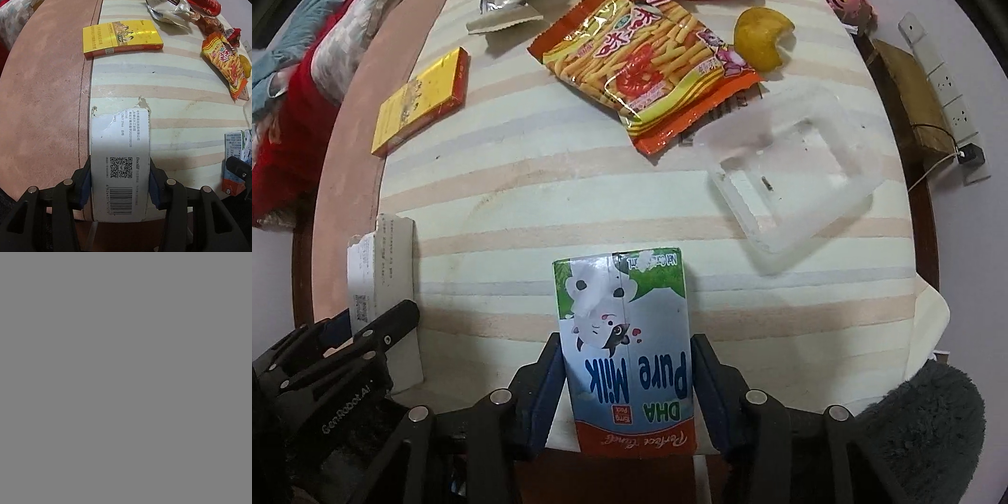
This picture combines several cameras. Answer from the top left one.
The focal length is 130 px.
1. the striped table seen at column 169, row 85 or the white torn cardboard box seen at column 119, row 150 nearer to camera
The white torn cardboard box.
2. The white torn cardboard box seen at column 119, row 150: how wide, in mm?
45 mm.
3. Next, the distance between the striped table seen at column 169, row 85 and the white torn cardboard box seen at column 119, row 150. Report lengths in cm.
9.4 cm.
